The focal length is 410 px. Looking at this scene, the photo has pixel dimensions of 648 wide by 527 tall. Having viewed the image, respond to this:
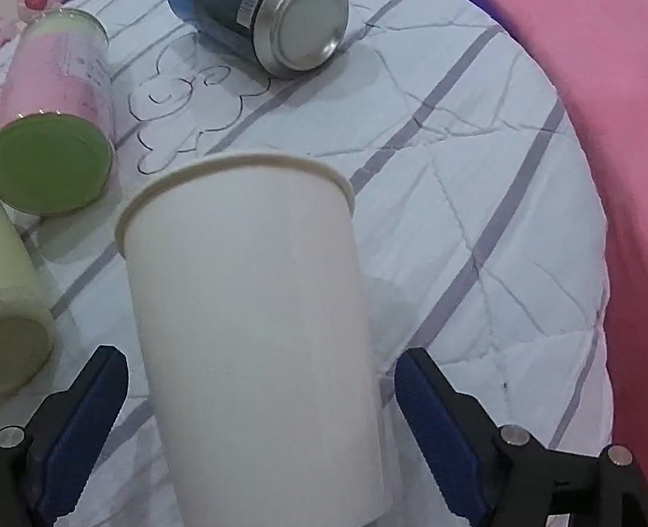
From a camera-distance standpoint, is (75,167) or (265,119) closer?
(75,167)

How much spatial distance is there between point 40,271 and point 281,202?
0.15 meters

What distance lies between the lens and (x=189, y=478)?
0.262ft

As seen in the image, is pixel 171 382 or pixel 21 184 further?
pixel 21 184

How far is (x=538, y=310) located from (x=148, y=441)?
0.489ft

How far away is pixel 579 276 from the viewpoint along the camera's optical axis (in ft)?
0.49

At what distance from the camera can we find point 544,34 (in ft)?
1.52

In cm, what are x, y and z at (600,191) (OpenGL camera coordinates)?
(33.2, 7.9, -40.7)

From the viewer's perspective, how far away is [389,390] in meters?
0.13

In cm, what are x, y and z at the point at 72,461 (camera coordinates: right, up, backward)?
(-5.1, -4.3, -6.8)

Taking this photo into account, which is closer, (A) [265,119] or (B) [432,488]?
(B) [432,488]

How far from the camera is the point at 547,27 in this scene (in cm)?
46.7

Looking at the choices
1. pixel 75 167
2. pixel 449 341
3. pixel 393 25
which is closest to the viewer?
pixel 449 341

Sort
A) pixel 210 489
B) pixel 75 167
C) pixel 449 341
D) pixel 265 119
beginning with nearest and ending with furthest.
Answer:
pixel 210 489, pixel 449 341, pixel 75 167, pixel 265 119

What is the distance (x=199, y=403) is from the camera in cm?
8.1

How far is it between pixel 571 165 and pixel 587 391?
0.342 ft

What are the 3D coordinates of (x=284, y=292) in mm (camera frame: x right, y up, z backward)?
(-8, -6, -88)

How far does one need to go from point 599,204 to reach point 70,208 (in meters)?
0.27

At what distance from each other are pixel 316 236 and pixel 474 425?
2.22 inches

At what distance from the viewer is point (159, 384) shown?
0.09 metres

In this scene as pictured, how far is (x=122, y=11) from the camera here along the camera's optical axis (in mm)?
289

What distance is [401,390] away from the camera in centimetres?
11.4

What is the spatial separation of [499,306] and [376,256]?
50 millimetres
